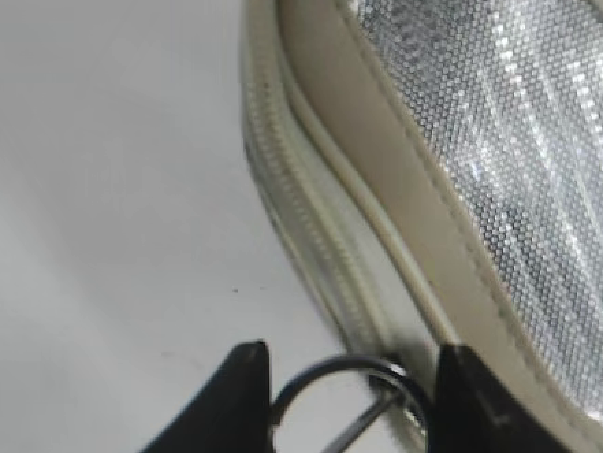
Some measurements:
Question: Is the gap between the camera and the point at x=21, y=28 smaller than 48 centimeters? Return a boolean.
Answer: True

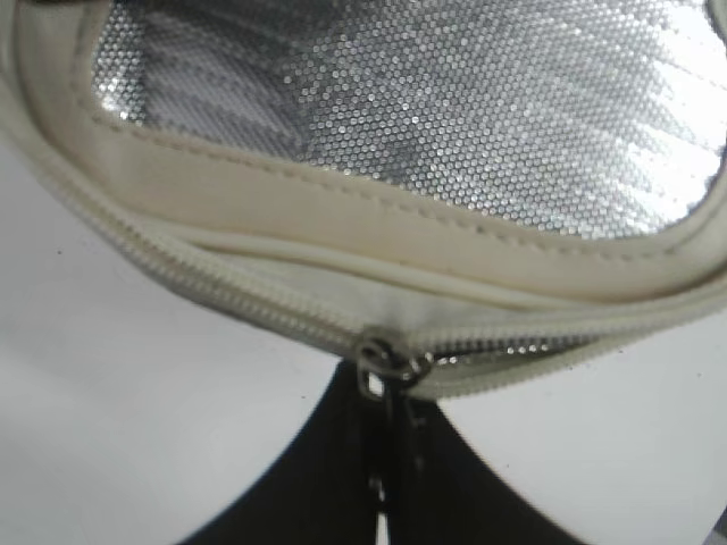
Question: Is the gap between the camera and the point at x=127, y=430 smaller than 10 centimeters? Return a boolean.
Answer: False

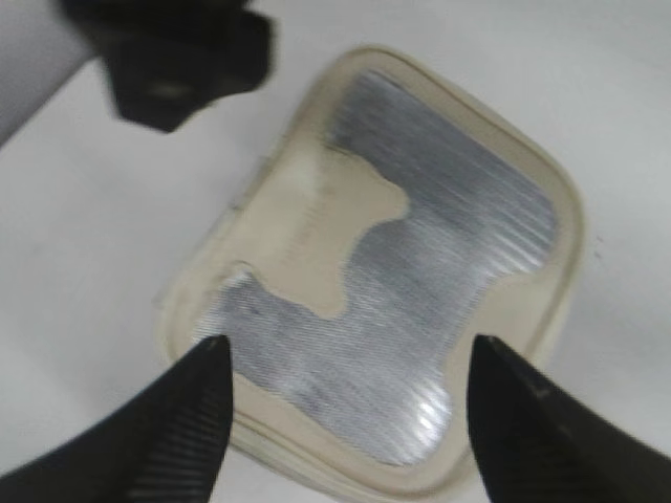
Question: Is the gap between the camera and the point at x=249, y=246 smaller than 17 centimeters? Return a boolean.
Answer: False

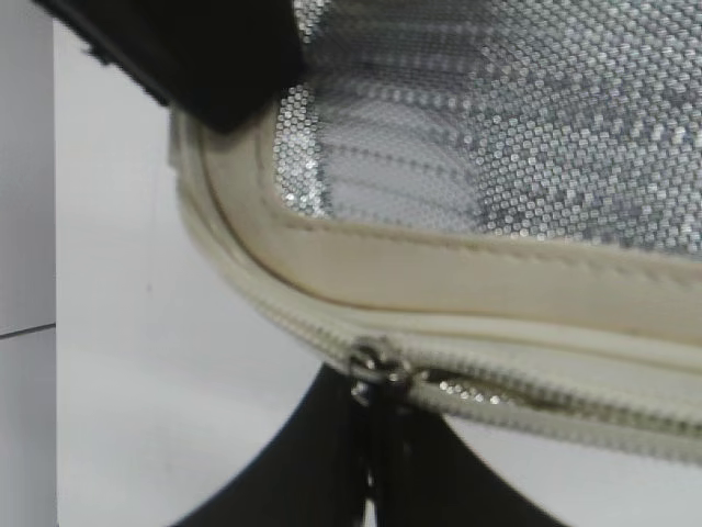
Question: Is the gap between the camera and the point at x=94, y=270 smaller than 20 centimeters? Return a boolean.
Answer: False

